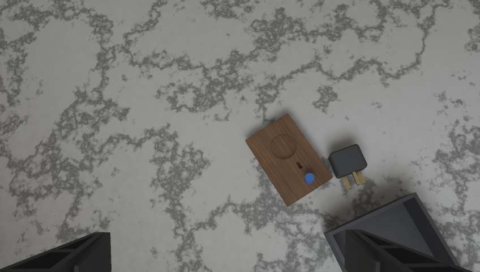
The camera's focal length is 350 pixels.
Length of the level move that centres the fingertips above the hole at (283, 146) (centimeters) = 13.0
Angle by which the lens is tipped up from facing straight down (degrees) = 17
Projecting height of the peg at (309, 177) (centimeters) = 1.7
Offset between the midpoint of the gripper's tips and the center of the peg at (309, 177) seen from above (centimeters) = 9.7
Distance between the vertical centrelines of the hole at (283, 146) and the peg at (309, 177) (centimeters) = 5.9
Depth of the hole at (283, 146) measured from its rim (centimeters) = 0.5
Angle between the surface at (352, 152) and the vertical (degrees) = 90
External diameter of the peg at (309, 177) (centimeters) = 1.3
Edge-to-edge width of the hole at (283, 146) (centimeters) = 3.8
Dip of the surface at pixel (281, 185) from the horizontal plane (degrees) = 0
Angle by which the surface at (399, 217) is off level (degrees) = 0
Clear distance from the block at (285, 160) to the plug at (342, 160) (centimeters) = 0.6
